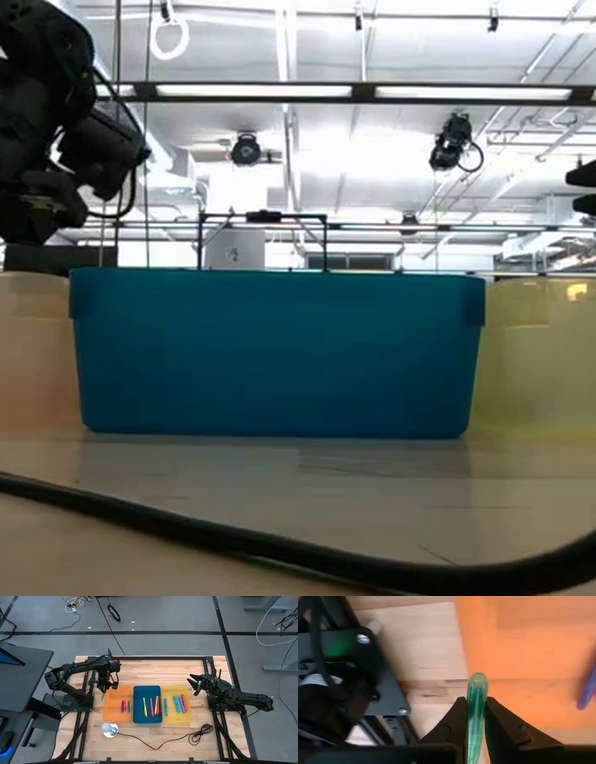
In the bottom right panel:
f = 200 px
**How far is the green marker at (476, 714) to the spot at (393, 606) in centimeters?**
Roughly 12.7 centimetres

**Estimate the true distance between the spot at (581, 713) and the spot at (325, 602). [centimeters]**
Roughly 30.0 centimetres

**Let me check the distance from the spot at (326, 629) to the spot at (499, 676). [centimeters]**
Roughly 17.6 centimetres

**Camera distance of the spot at (499, 676) in centimeters?**
Roughly 21.4 centimetres

**Depth check: which is nearer the camera, the green marker at (476, 714) or the spot at (325, 602)?**
The green marker at (476, 714)

**Please compute the straight-line distance between the spot at (445, 624) and the spot at (354, 690). [centimeters]**
Roughly 10.8 centimetres

**The spot at (445, 624) is it farther from camera than the spot at (581, 713)? Answer yes or no.**
No

